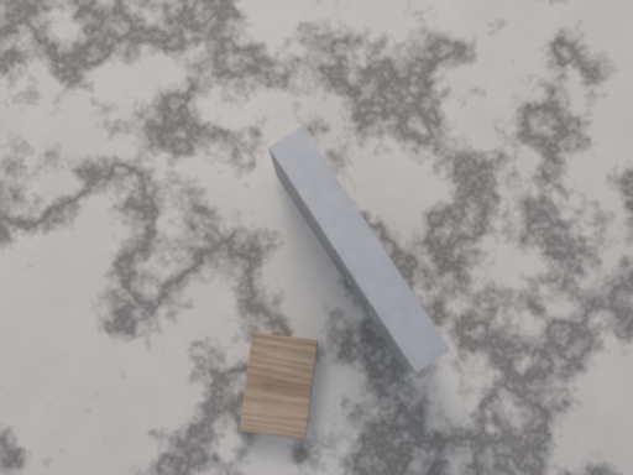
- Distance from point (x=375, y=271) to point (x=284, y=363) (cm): 11.4 centimetres
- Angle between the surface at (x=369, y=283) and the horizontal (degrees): 1°
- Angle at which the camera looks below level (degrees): 86°
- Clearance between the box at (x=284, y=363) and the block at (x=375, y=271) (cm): 3.2 centimetres
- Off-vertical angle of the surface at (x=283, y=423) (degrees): 90°
